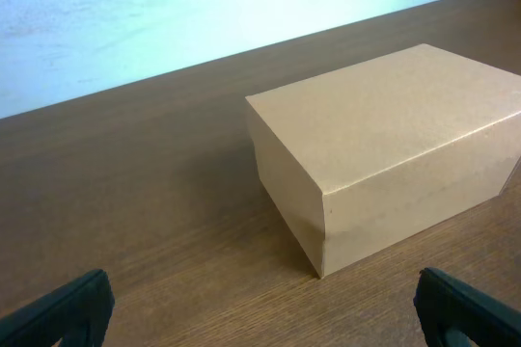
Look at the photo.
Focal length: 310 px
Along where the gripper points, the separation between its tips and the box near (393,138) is 12.9 centimeters.
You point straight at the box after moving 8.5 centimeters to the right and 0.1 centimeters up.
